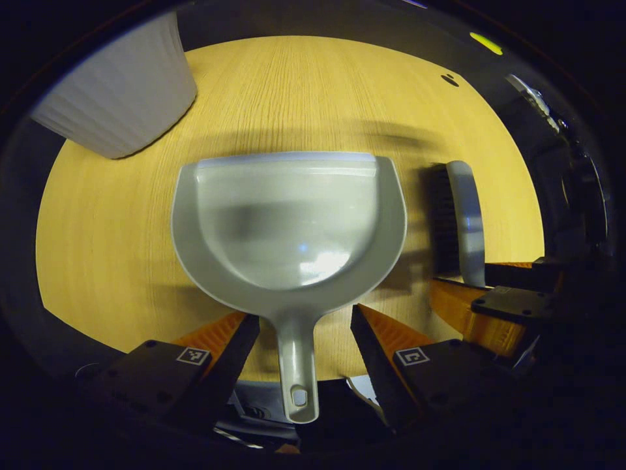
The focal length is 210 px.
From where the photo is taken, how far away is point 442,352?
63 millimetres

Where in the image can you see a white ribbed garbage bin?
(117,98)

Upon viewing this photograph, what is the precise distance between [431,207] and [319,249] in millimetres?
140

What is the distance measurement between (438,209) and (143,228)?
1.104ft

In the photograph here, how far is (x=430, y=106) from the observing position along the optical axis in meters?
0.23

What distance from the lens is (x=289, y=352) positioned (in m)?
0.10

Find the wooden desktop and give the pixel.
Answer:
[107,215]

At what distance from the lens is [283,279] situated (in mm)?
174

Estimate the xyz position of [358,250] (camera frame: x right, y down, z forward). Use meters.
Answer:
(0.040, 0.016, 0.182)

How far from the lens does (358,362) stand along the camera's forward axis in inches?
7.34

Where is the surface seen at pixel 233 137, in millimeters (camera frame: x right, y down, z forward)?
(-88, -125, 198)

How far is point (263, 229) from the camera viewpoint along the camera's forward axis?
0.589 ft

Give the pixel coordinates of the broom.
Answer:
(462, 215)

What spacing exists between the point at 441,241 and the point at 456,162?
0.10 m

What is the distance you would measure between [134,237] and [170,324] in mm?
122

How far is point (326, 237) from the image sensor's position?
0.18 meters

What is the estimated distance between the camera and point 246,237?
0.18m

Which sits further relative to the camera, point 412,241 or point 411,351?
point 412,241

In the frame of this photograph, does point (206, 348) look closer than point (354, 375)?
Yes

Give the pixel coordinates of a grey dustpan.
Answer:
[289, 222]

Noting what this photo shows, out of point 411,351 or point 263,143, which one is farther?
point 263,143
